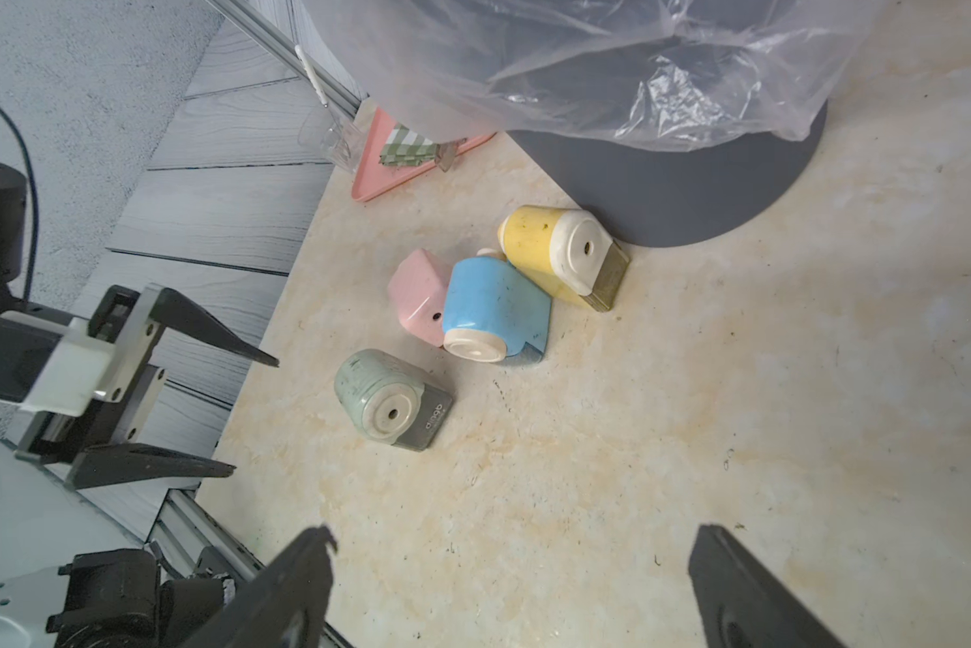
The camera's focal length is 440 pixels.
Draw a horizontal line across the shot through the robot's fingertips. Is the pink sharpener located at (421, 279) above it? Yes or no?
Yes
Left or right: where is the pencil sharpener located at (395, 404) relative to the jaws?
left
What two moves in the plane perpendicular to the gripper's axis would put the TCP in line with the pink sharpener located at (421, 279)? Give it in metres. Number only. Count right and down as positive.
-0.083, 0.074
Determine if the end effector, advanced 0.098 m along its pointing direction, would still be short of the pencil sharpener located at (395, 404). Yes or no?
Yes
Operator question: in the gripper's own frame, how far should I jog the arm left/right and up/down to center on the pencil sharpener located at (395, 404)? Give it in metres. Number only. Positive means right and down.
-0.100, 0.150
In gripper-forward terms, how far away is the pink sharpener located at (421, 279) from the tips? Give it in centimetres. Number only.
27.3
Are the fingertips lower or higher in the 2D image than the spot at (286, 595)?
Higher
